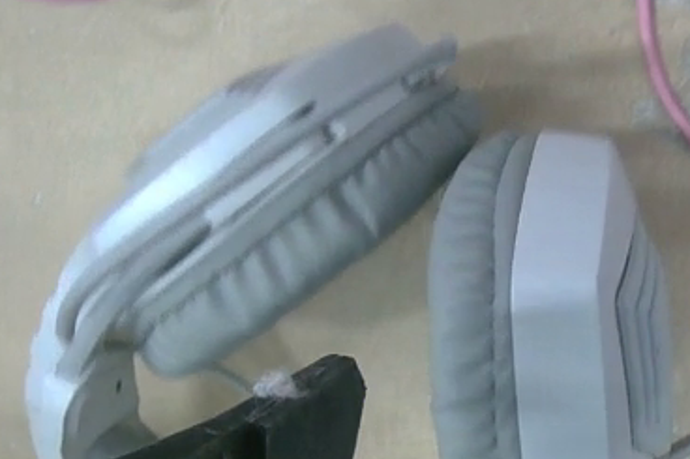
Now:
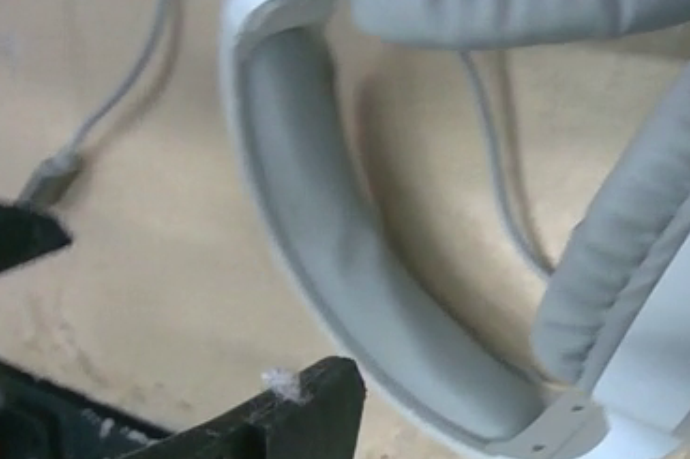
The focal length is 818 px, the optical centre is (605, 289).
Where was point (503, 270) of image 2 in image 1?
out of view
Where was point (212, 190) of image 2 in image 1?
out of view
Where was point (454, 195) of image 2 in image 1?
hidden
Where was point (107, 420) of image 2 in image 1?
out of view
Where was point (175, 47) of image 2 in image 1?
out of view
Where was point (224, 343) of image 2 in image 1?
out of view
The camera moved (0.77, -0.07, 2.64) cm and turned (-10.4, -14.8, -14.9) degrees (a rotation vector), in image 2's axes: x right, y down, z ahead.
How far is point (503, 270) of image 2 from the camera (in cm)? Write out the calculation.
Match in image 1: out of view, so can't triangulate
Estimated depth ~ 29.4 cm
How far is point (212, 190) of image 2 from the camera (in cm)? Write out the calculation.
Match in image 1: out of view, so can't triangulate
Estimated depth ~ 34.6 cm
